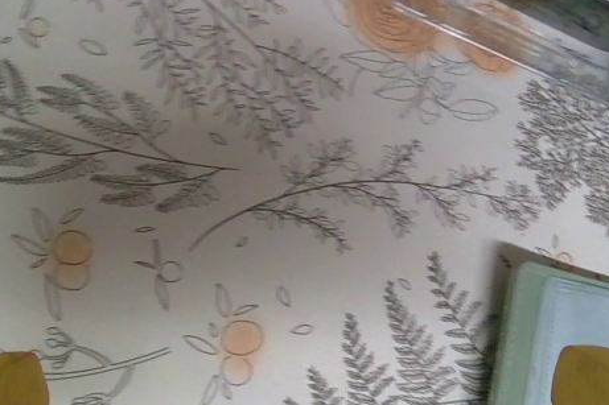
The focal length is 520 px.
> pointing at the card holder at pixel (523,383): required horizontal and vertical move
78 mm right, then 65 mm down.
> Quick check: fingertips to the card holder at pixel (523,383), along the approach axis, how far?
58 mm.
